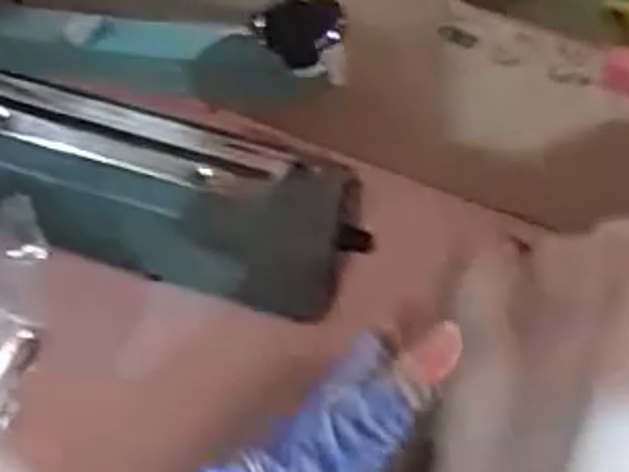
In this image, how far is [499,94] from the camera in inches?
26.13

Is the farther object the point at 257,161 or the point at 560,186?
the point at 560,186

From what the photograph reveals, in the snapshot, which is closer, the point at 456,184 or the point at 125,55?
the point at 125,55

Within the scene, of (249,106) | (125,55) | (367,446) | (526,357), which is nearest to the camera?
(367,446)

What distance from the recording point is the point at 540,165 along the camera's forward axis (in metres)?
0.70

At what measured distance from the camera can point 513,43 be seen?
0.63m

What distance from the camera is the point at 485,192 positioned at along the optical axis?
0.73 m

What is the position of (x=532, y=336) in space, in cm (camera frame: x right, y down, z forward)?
(10.3, 4.8, 54.2)

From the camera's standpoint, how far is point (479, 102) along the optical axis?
673mm

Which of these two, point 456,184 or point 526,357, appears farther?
point 456,184

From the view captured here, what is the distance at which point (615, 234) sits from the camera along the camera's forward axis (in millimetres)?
528

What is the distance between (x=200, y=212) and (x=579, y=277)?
0.22 m

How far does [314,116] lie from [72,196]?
0.16 metres

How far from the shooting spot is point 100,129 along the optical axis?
64.8 cm

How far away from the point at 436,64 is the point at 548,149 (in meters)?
0.09

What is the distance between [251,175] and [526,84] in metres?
0.17

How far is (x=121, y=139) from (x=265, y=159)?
8.6cm

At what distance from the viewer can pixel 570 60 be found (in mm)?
631

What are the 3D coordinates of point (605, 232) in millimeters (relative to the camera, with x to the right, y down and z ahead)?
(135, -1, 532)

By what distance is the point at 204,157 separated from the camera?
2.088 feet

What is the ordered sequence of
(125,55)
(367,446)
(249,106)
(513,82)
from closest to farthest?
(367,446) → (125,55) → (513,82) → (249,106)

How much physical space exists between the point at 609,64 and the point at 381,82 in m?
0.13

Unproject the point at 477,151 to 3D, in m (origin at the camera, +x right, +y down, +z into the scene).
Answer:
(0.100, -0.052, 0.704)
